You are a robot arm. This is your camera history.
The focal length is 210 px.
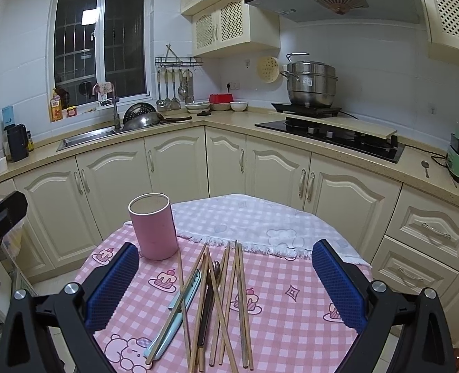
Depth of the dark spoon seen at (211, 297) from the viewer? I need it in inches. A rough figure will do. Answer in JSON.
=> {"result_in": 12}
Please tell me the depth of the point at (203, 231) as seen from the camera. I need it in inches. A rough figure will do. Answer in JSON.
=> {"result_in": 18}
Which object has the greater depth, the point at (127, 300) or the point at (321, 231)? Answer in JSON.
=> {"result": "point at (321, 231)"}
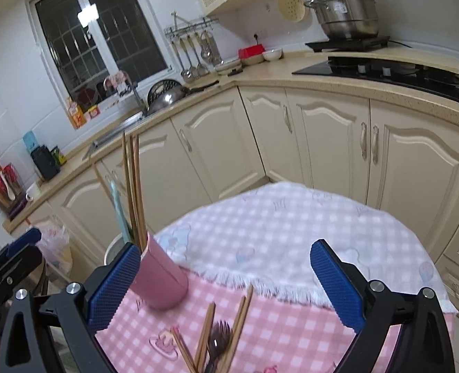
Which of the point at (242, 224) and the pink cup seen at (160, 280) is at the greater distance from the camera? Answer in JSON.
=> {"result": "point at (242, 224)"}
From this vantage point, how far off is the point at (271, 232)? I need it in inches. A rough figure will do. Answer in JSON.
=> {"result_in": 13}
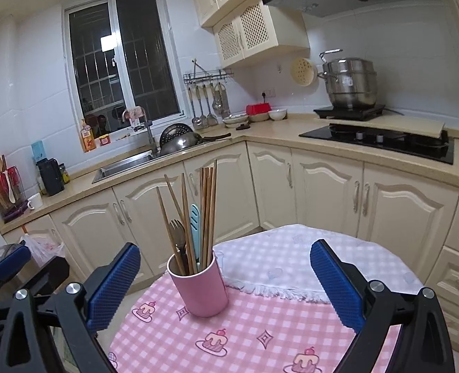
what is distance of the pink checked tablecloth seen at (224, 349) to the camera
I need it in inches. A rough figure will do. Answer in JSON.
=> {"result_in": 10}
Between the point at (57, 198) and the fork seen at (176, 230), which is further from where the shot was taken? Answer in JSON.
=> {"result": "point at (57, 198)"}
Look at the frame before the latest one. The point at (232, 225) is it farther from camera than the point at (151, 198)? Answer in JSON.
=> {"result": false}
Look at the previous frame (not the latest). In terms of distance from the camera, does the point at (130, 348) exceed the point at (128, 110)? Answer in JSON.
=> {"result": false}
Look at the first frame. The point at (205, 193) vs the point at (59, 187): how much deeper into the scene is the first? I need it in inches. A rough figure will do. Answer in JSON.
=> {"result_in": 28}
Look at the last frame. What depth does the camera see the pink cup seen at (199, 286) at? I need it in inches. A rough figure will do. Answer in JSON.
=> {"result_in": 12}
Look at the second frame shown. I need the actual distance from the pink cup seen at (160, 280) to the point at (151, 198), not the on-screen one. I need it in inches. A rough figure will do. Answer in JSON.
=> {"result_in": 39}
